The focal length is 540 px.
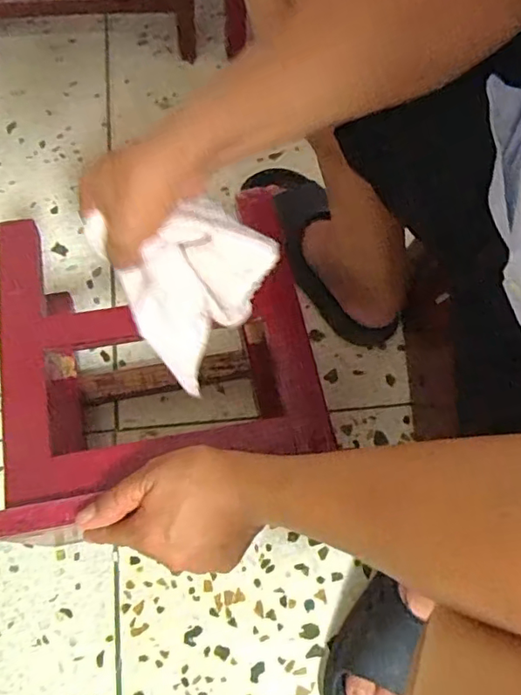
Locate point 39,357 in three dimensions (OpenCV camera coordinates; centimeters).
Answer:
(-19.2, 0.9, 46.1)

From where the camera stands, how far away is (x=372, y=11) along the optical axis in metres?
0.312

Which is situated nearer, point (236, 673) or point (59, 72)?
point (236, 673)

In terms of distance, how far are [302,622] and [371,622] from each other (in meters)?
0.073

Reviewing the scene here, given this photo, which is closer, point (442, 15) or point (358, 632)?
point (442, 15)

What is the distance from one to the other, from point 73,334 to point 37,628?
31.4cm

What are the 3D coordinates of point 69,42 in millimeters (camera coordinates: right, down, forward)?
(-281, -447, 795)

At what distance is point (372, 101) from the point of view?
1.171 ft

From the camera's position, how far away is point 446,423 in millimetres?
662

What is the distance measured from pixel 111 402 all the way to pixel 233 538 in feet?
0.956

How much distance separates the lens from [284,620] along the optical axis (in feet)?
1.883

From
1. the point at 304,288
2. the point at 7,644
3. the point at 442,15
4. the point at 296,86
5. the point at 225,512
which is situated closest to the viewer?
the point at 442,15

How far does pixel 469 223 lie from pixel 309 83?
29.3 cm

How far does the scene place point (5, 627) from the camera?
1.759 ft

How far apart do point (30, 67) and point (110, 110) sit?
0.442 ft

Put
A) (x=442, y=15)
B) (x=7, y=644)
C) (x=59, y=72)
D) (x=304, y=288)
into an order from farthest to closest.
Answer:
(x=59, y=72) > (x=304, y=288) > (x=7, y=644) > (x=442, y=15)

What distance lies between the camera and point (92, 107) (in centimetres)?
76.5

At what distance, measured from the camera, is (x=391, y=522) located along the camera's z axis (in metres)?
0.265

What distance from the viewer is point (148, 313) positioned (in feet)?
1.548

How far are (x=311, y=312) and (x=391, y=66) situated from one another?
15.13 inches

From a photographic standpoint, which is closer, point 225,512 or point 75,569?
point 225,512

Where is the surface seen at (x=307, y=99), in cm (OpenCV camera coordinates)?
(3.0, -16.0, 35.3)

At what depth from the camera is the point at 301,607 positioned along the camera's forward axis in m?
0.581
